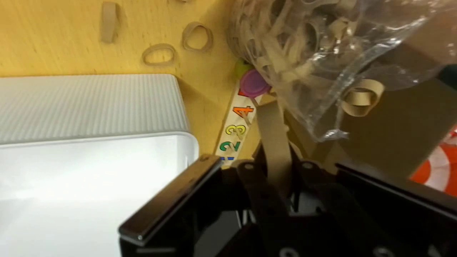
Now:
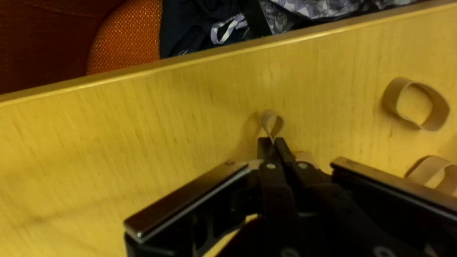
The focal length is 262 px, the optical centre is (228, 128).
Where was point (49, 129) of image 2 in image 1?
out of view
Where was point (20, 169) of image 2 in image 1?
out of view
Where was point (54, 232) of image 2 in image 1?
out of view
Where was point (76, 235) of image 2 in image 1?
out of view
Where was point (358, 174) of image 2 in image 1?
on the gripper
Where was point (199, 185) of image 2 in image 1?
on the gripper
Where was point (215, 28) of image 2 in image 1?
out of view
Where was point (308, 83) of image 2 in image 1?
out of view
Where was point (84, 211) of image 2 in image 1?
out of view
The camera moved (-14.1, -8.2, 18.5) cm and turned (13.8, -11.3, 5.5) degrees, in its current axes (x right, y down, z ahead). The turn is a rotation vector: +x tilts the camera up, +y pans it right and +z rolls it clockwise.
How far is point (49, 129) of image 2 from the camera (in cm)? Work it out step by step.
In image 1: out of view, so can't triangulate
Estimated depth ≈ 16.8 cm
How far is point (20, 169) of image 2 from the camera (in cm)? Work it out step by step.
In image 1: out of view, so can't triangulate
Estimated depth ≈ 17.7 cm
